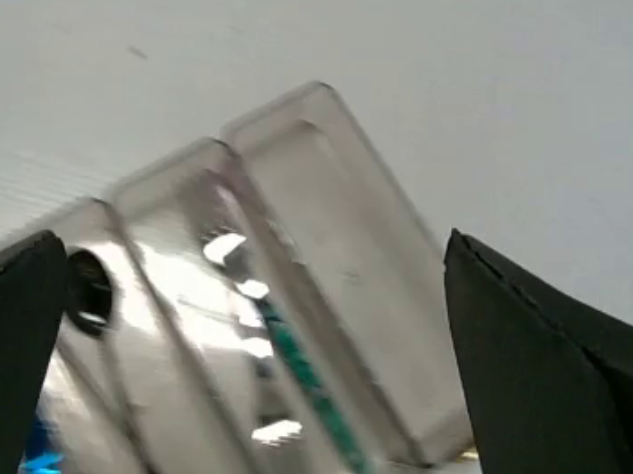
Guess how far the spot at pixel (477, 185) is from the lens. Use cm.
About 50.9 centimeters
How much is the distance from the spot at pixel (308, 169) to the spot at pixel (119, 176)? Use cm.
About 12.8 centimeters
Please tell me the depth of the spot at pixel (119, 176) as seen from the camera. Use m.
About 0.462 meters
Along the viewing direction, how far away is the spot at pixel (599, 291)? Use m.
About 0.506 meters
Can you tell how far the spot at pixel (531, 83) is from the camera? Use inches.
About 21.2 inches
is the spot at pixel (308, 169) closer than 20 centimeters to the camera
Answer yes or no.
No
